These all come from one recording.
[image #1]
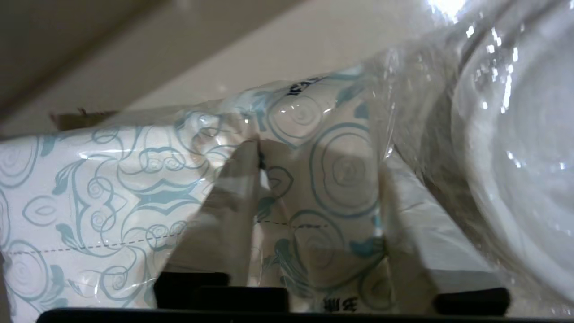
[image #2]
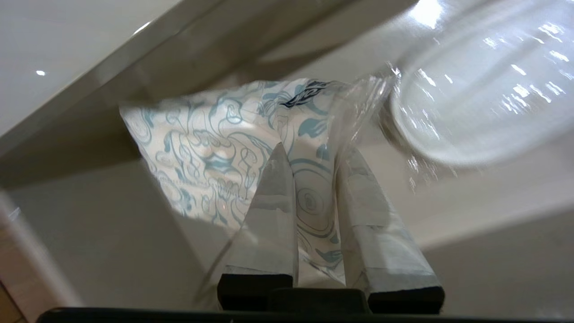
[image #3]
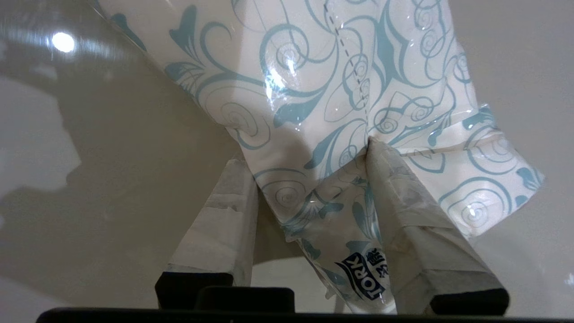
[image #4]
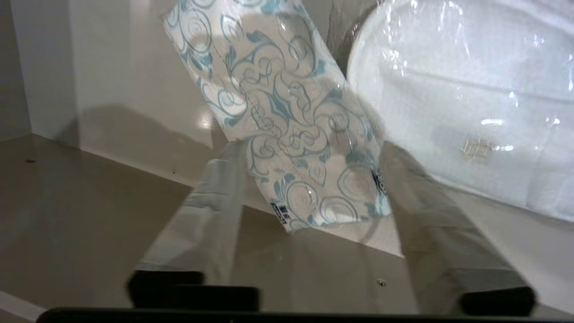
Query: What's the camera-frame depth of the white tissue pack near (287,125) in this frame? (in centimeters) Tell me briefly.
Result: 21.5 centimeters from the camera.
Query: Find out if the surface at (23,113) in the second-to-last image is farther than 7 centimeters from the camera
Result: yes
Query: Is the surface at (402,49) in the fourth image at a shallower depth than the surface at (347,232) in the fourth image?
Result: yes
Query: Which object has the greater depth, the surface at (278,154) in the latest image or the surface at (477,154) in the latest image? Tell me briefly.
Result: The surface at (278,154) in the latest image is farther.
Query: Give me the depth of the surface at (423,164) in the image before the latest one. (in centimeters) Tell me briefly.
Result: Around 15.9 centimeters.
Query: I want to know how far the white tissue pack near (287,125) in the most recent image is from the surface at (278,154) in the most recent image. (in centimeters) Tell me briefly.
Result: approx 2.5 centimeters
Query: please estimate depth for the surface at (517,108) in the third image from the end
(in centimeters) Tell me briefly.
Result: Roughly 23.8 centimeters.
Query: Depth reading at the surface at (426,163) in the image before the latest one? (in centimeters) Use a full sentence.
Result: The camera is 15.8 centimeters from the surface at (426,163) in the image before the latest one.
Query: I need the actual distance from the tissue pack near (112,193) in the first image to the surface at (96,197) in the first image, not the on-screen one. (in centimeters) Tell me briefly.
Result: It's about 0.9 centimeters.
